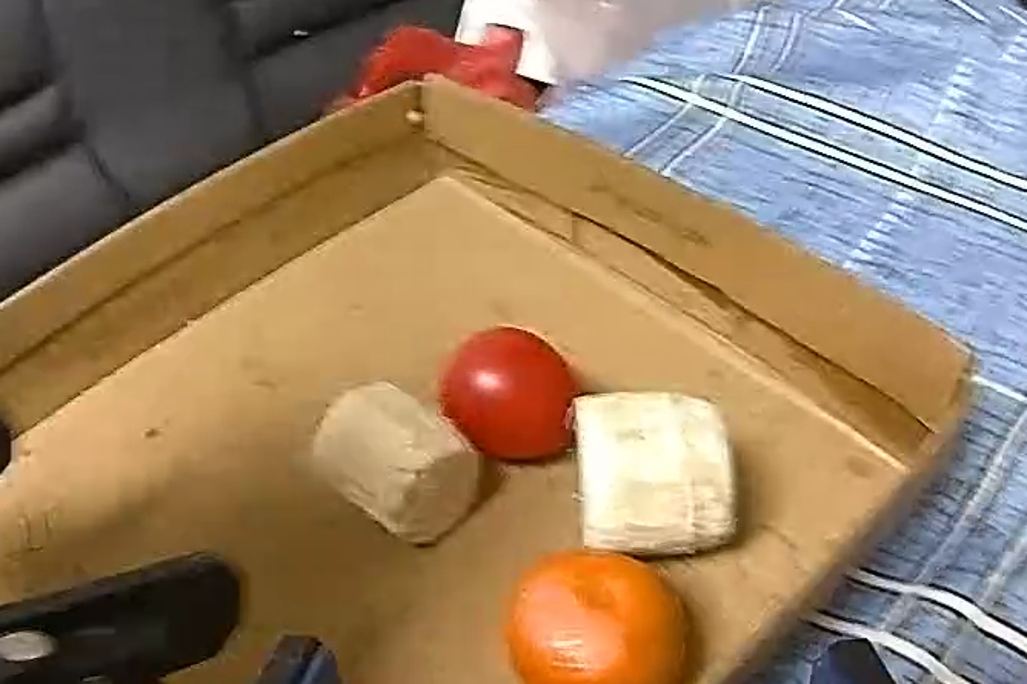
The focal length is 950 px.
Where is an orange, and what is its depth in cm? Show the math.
Location: (597, 626)
Endpoints: (506, 639), (686, 639)
Apparent span = 686 - 506 = 180 px
Actual span ≈ 3.3 cm
Depth = focal length * actual span / apparent span = 950 * 3.3 / 180 = 17.4 cm
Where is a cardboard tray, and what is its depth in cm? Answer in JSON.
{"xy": [162, 377], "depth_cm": 25.8}
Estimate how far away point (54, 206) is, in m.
0.857
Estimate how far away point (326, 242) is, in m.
0.296
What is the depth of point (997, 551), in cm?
19.2
